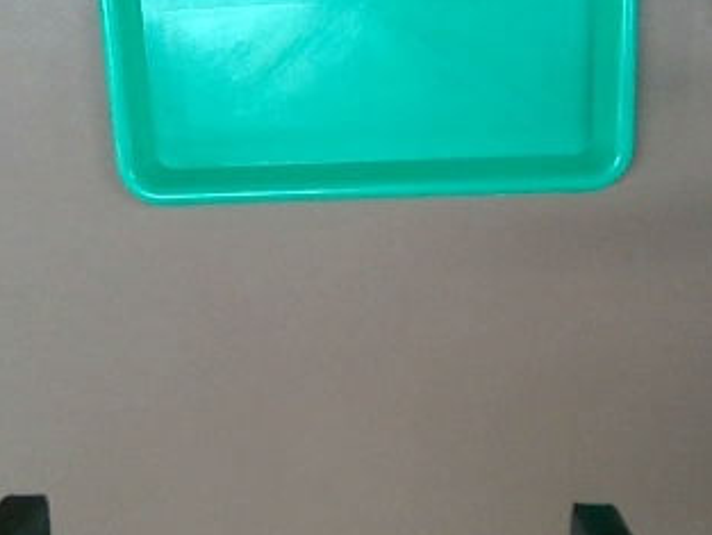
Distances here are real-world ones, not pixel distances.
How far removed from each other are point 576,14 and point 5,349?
0.467m

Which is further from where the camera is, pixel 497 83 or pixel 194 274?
pixel 194 274

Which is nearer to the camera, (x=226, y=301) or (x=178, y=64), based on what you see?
(x=178, y=64)

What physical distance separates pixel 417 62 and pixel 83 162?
0.239 meters

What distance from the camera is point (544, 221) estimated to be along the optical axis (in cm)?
60.2

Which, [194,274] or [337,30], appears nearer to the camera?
[337,30]

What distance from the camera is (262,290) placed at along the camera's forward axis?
628 mm

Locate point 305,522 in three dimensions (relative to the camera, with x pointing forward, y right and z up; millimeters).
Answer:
(683, -38, -193)

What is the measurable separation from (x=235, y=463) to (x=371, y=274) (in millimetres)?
182

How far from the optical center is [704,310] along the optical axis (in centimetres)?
61.5

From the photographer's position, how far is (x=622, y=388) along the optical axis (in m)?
0.636

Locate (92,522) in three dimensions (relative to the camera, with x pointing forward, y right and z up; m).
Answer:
(0.693, -0.204, -0.196)

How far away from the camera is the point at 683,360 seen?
2.057ft

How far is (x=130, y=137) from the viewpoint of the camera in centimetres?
58.1

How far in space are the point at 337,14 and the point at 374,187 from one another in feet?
0.378

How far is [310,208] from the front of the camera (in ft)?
1.993

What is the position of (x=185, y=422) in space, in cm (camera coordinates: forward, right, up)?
(66.2, -12.6, -11.4)

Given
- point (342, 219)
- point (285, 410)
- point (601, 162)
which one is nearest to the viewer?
point (601, 162)

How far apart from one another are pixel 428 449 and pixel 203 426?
168 millimetres

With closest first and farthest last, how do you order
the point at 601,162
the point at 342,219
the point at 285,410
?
the point at 601,162 < the point at 342,219 < the point at 285,410

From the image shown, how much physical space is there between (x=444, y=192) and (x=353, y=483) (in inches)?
9.37

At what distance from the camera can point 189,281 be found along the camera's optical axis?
0.629m

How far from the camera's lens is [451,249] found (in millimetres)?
611
